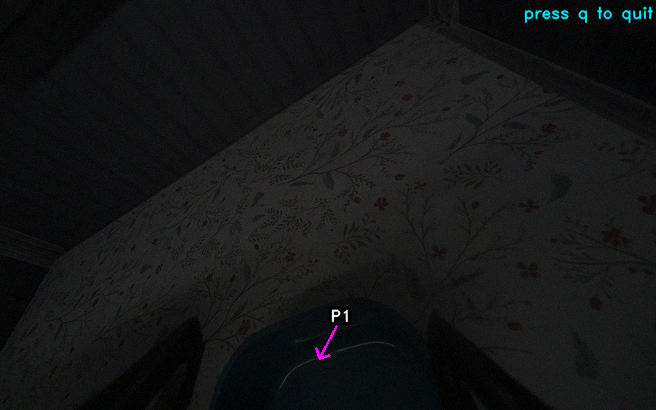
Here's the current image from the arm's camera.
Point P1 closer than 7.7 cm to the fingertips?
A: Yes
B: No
B: No
